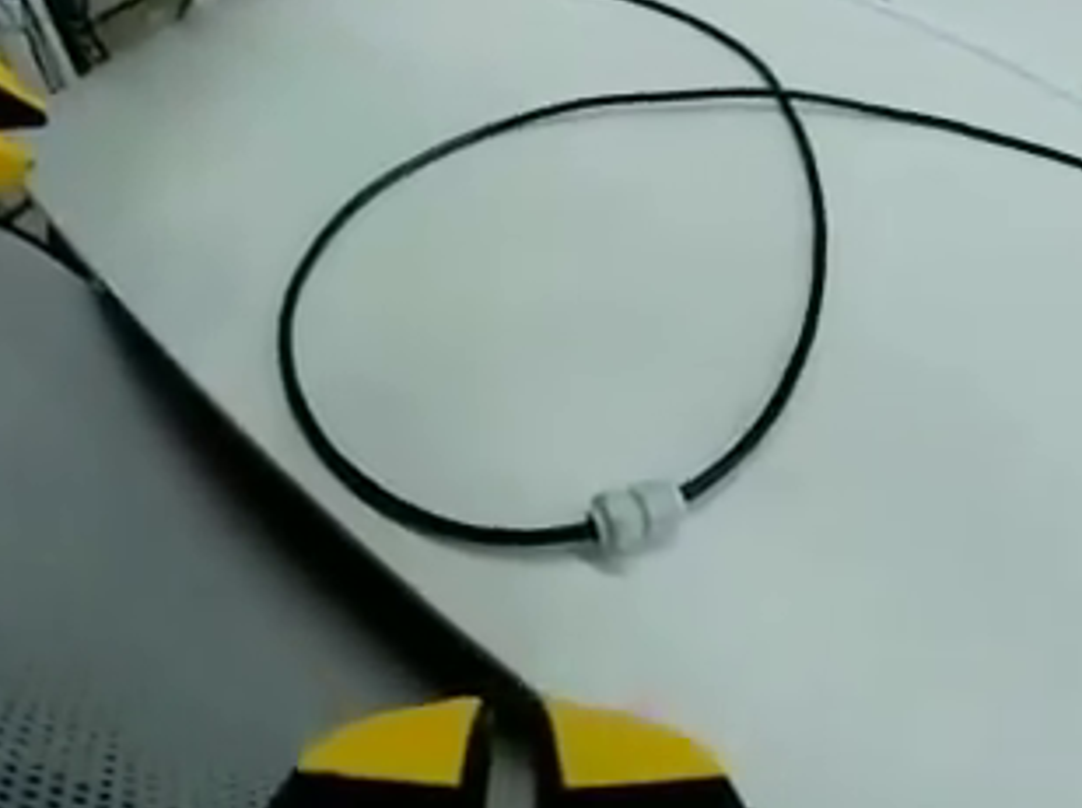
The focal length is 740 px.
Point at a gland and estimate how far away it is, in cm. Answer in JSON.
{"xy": [628, 519], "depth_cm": 25.1}
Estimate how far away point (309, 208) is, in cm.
37.5
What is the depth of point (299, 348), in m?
0.32
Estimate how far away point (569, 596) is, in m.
0.24
